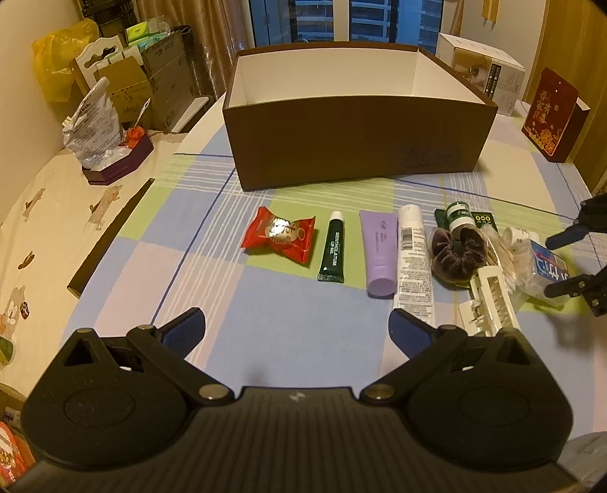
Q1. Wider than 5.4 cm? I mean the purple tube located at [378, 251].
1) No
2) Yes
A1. 1)

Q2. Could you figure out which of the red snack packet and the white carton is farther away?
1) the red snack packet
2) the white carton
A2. 2)

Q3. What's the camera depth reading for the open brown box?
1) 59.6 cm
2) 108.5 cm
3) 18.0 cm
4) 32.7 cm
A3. 4)

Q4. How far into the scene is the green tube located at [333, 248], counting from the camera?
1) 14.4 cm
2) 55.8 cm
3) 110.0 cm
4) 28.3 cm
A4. 4)

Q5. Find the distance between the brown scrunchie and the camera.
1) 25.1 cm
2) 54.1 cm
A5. 1)

